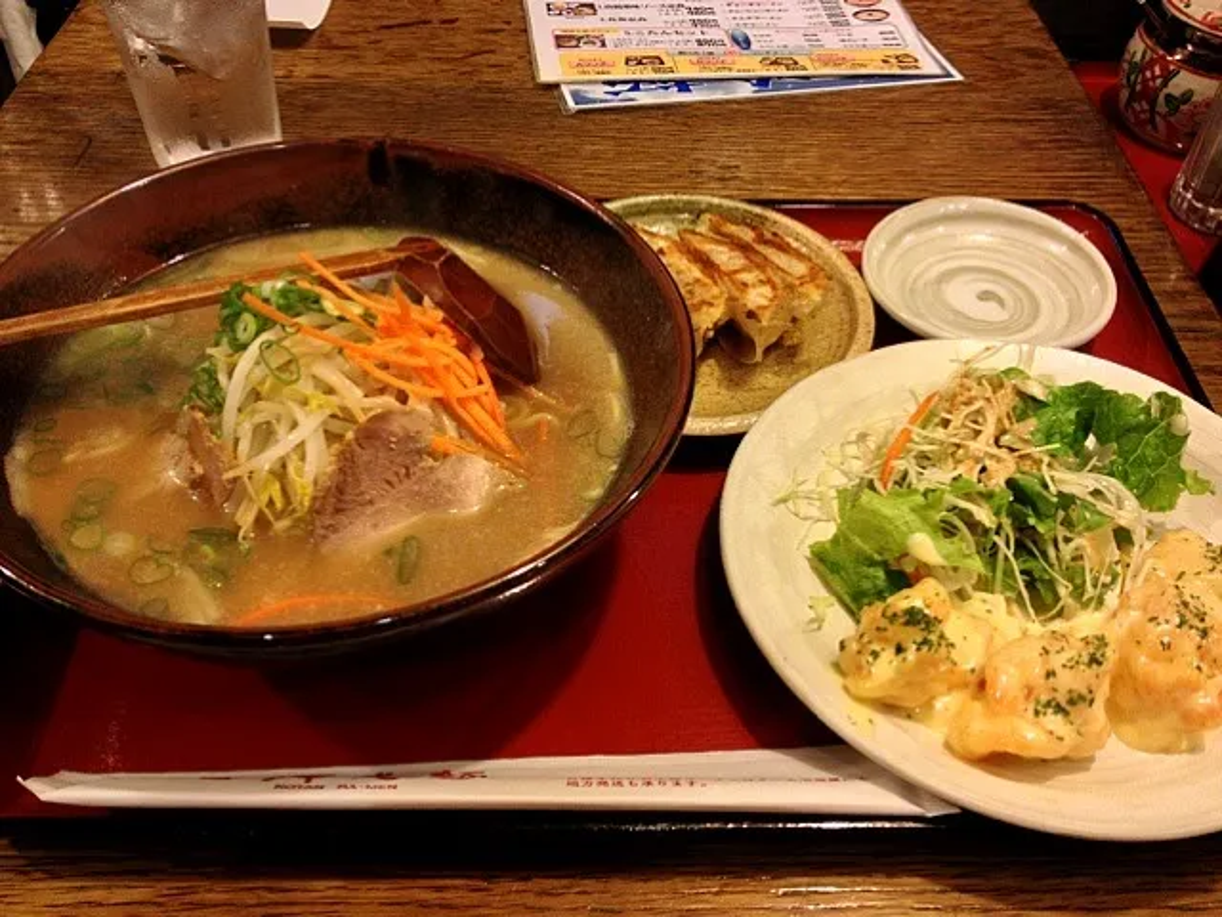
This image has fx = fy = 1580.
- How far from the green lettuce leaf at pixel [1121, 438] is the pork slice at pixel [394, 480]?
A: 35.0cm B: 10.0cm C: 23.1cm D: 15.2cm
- C
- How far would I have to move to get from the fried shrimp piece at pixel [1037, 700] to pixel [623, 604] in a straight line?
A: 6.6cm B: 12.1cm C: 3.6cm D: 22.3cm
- B
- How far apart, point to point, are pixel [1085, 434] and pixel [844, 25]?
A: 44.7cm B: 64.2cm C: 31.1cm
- C
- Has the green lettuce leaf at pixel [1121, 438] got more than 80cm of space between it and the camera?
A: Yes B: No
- B
